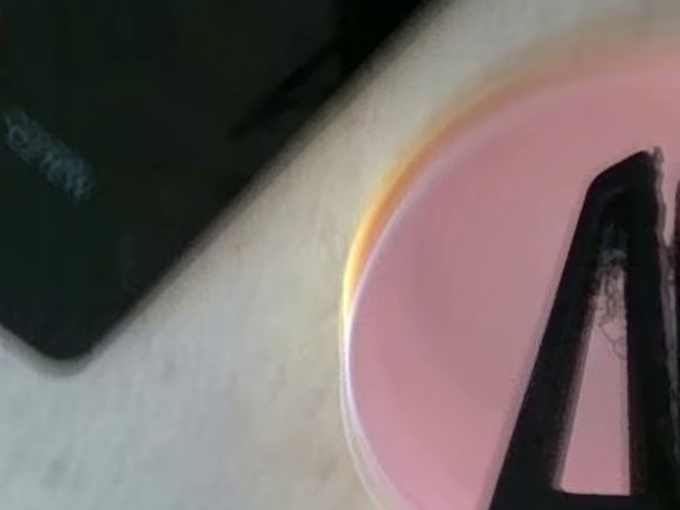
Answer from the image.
- Quick one: depth of point (211,417), in inches? Roughly is fine.
= 11
- If you stretched a string from point (307,354) straight to point (671,28), how long would it be, in inches? Roughly is fine.
= 5
- Is distance camera to point (90,140) smaller than 6 inches?
= No
- What's the distance from my viewpoint to point (51,403), in inches? Roughly is fine.
= 11
- How far is point (211,417) located from point (226,501), in inches? Roughly is fine.
= 1
- What's the distance from my viewpoint to point (671,28), in inches? Roughly is fine.
= 9
- what's the real distance point (51,403) to point (271,236)
Use inches. Roughly is fine.
= 3
